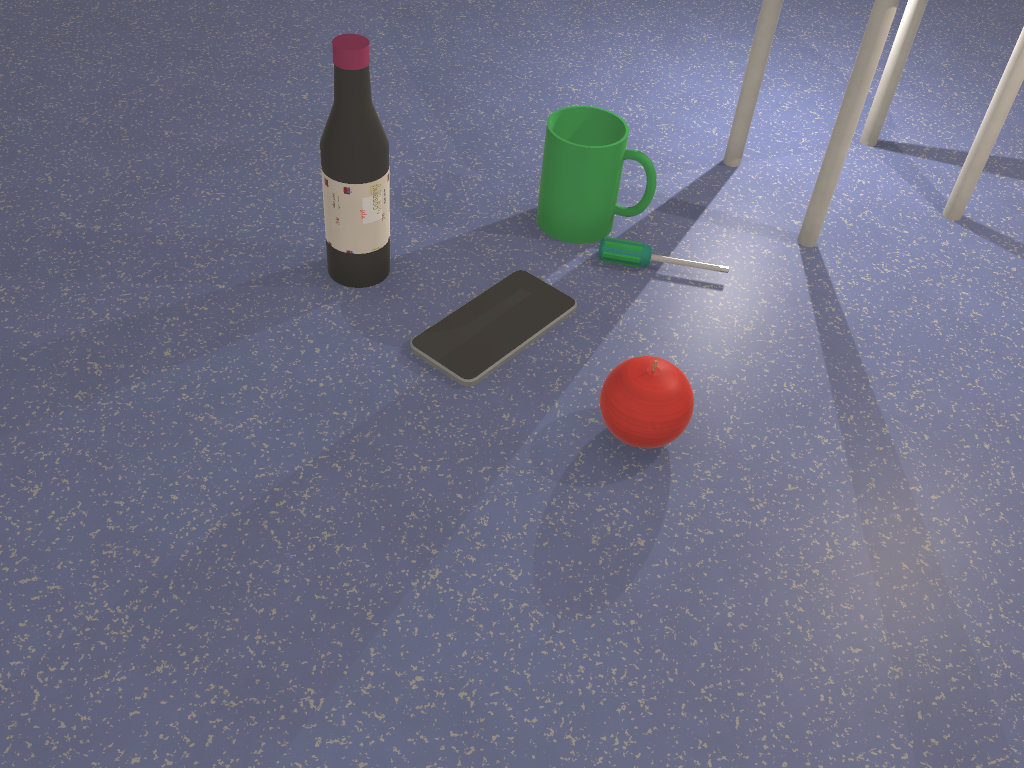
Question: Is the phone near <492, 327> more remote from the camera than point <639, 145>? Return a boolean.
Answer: False

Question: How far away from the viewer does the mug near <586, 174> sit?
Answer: 99.1 cm.

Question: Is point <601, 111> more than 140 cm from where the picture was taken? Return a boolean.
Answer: False

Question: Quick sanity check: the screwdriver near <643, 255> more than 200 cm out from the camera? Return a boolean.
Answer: False

